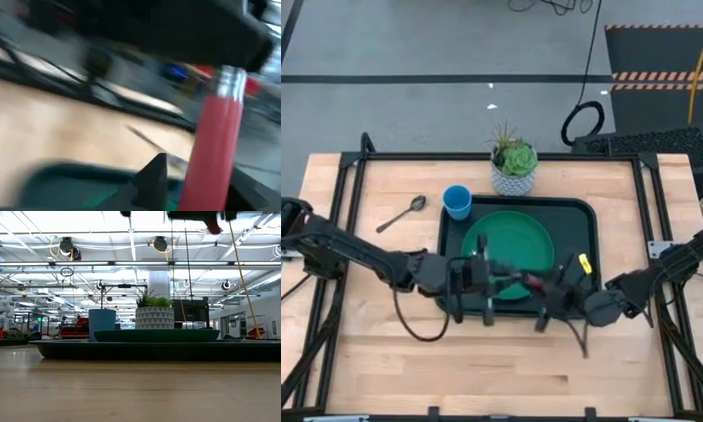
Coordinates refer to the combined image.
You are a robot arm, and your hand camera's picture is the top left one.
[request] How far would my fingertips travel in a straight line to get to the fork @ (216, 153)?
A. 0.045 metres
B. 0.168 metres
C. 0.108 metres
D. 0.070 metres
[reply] A. 0.045 metres
